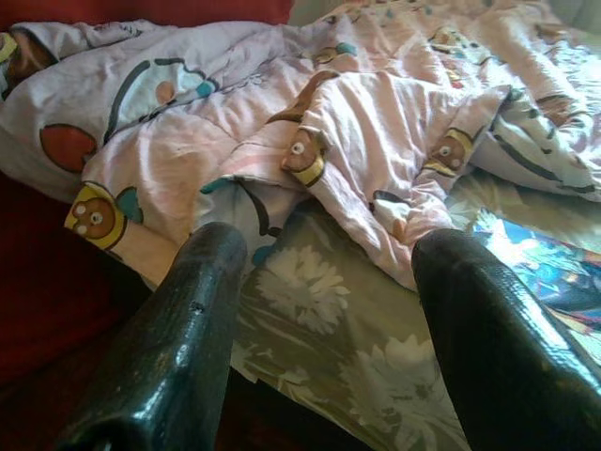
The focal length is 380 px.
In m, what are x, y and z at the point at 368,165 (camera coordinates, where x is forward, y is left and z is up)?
(0.424, -0.071, 0.066)

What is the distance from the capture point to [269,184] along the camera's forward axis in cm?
37.5

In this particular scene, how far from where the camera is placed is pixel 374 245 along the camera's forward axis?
14.92 inches

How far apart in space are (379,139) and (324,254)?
0.147 metres

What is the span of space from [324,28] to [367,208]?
594 millimetres

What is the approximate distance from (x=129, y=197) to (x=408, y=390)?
0.379 m

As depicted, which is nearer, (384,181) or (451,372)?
(451,372)

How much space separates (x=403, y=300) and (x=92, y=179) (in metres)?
0.383

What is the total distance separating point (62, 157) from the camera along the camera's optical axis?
18.36 inches

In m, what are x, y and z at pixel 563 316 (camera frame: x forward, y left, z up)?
(0.361, -0.248, -0.088)

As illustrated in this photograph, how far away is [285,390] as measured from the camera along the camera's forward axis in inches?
20.11

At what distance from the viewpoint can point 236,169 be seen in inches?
13.99

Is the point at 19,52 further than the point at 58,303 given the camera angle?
No

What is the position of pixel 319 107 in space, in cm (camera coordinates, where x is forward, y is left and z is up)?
(40.5, -1.5, 12.6)

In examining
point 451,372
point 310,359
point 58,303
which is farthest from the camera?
point 58,303

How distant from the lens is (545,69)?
0.811 m

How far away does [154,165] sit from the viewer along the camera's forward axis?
1.502 ft

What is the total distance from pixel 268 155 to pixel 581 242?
0.397m

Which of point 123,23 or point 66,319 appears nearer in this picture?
point 123,23

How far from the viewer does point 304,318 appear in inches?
16.36

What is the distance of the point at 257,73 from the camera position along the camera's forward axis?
2.175ft

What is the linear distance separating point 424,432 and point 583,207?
36.8 centimetres

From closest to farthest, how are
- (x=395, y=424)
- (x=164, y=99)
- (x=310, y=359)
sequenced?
(x=395, y=424), (x=310, y=359), (x=164, y=99)
